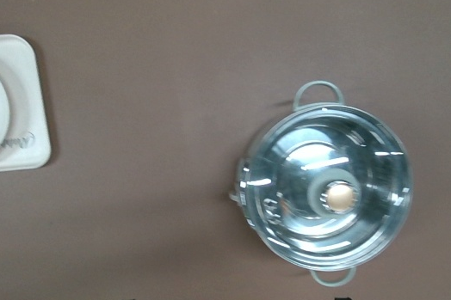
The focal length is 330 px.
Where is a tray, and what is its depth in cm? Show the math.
Location: (16, 156)
Endpoints: (15, 36), (15, 169)
Span in the image = 169 − 36 = 133 px
Real span ≈ 22.2 cm
Distance from the camera = focal length × real span ÷ span in the image = 330 × 22.2 ÷ 133 = 55.1 cm
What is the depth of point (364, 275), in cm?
62.9
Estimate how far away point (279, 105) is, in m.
0.579
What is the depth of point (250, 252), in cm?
61.6
